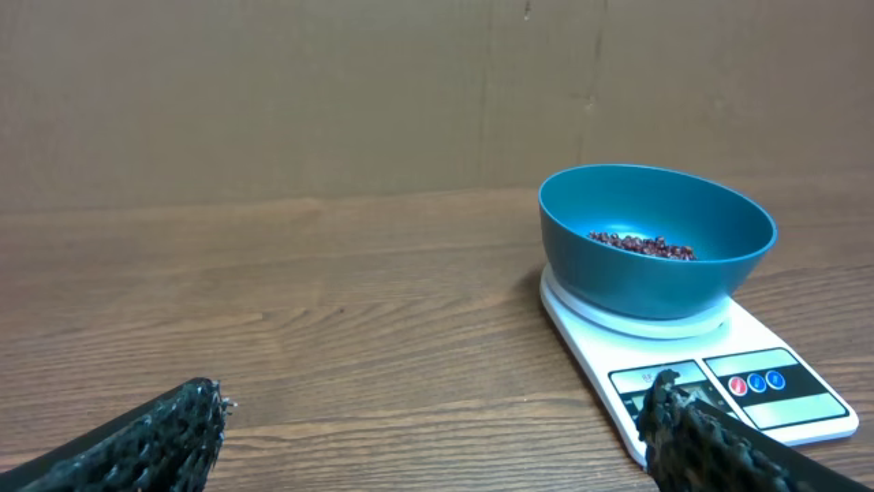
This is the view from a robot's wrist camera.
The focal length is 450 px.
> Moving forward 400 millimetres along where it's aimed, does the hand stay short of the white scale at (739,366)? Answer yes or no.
no
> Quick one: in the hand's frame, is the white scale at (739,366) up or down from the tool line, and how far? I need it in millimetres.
135 millimetres down
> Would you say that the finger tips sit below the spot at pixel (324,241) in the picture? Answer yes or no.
yes
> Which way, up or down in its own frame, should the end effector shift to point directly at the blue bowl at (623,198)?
down
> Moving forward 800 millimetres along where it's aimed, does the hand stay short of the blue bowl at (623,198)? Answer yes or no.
no
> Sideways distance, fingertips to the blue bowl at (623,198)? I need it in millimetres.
173 millimetres right
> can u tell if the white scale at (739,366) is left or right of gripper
right
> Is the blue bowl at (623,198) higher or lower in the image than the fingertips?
higher
